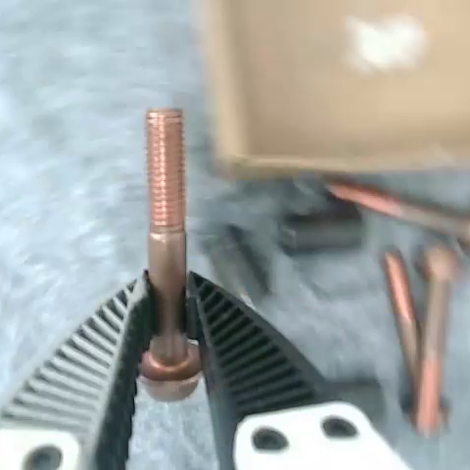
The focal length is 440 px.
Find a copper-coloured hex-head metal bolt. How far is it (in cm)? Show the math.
Pixel: (170, 364)
Edges: (170, 109), (170, 400)
Apparent size = 400 - 109 = 291 px
Actual size: about 8.2 cm
Distance from the camera = focal length * actual size / apparent size = 440 * 8.2 / 291 = 12.4 cm
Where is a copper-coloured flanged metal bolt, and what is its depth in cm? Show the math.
Pixel: (443, 266)
Edges: (430, 434), (444, 247)
Apparent size = sqrt((444 - 430)^2 + (434 - 247)^2) = 188 px
Actual size: about 7.8 cm
Distance from the camera = focal length * actual size / apparent size = 440 * 7.8 / 188 = 18.3 cm
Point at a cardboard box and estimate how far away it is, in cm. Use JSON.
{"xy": [340, 85], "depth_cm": 18.1}
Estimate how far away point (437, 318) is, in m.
0.182
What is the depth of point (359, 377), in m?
0.186
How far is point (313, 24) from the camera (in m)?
0.180
